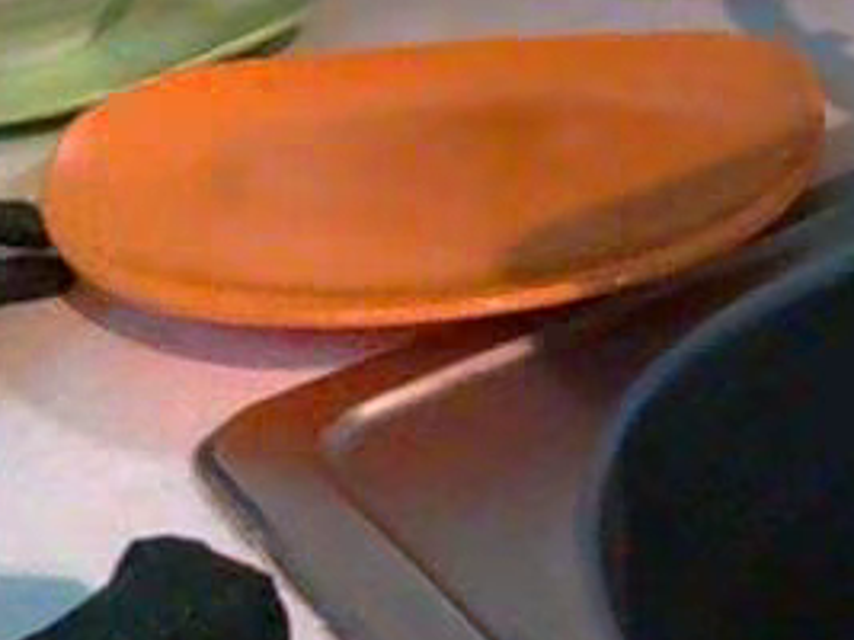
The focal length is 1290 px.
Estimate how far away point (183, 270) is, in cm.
34.4
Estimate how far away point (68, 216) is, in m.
0.361
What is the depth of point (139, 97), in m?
0.414
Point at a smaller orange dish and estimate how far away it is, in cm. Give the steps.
Pixel: (497, 174)
Opposite edges: (46, 217), (820, 148)
Size in the image = sqrt((820 - 46)^2 + (217 - 148)^2) = 777 px
Physical size ≈ 22.0 cm
Depth = focal length * physical size / size in the image = 1290 * 22.0 / 777 = 36.5 cm
